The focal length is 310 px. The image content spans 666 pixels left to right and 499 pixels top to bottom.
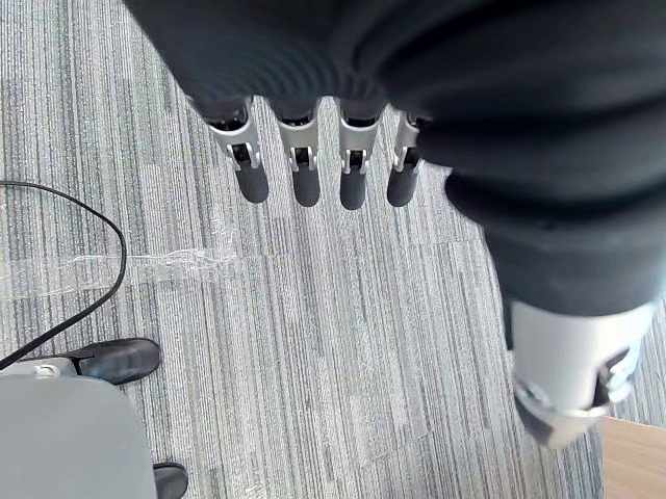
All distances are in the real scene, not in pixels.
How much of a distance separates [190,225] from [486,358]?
0.860 m

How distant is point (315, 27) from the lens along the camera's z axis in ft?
0.171

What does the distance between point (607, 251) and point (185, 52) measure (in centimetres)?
8.4

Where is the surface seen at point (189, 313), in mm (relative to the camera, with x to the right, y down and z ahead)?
(-270, 98, 560)

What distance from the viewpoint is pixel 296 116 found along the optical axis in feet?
0.411

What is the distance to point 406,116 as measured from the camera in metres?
0.096

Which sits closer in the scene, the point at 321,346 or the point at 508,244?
the point at 508,244

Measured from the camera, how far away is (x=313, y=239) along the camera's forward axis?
68.5 cm

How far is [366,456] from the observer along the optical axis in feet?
2.257

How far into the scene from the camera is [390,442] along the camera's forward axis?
0.722 m

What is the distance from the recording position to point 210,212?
23.39 inches

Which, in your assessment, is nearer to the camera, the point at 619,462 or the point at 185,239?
the point at 185,239

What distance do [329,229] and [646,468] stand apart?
1.225 metres

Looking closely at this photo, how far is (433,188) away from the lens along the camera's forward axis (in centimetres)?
89.9

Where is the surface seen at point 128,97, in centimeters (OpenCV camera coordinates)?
(-37.7, -28.4, 55.7)

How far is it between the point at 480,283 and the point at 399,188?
0.903 m

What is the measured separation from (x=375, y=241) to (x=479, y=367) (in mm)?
492

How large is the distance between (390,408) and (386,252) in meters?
0.367

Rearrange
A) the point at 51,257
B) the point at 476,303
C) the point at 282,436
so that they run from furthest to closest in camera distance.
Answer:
the point at 476,303 → the point at 282,436 → the point at 51,257

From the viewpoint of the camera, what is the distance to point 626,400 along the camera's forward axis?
4.571 feet

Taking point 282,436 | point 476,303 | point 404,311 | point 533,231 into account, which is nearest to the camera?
point 533,231

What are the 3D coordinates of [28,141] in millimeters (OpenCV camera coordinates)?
(-489, -182, 488)

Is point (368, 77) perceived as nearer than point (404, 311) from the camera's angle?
Yes
